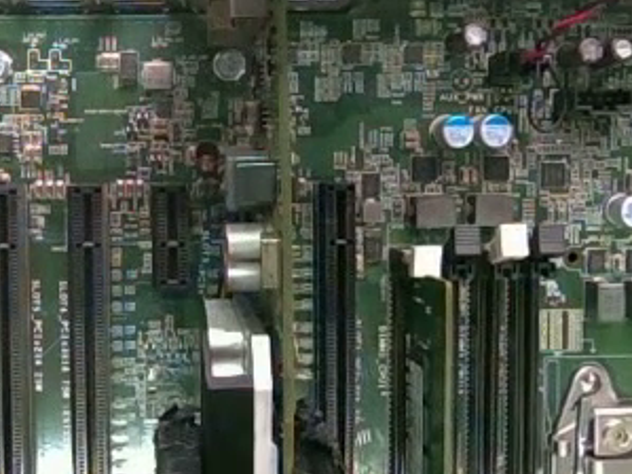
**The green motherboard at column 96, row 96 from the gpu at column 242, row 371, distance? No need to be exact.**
10 centimetres

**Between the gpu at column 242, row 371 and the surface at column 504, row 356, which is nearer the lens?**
The gpu at column 242, row 371

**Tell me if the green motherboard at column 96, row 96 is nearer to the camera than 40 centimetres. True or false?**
True

